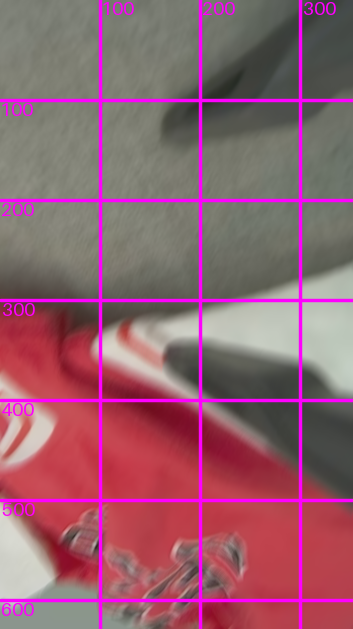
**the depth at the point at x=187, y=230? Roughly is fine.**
11 centimeters.

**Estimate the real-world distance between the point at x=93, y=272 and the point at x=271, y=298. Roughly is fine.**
4 centimeters.

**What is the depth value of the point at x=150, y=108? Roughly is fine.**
9 centimeters.

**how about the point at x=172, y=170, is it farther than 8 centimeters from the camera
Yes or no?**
Yes.

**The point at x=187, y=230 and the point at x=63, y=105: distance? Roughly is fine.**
4 centimeters.

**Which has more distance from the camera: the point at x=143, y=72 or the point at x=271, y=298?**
The point at x=271, y=298.

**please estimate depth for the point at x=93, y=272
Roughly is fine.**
12 centimeters.

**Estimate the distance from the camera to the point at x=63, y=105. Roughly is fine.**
9 centimeters.

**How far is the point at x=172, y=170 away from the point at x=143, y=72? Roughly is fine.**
2 centimeters.

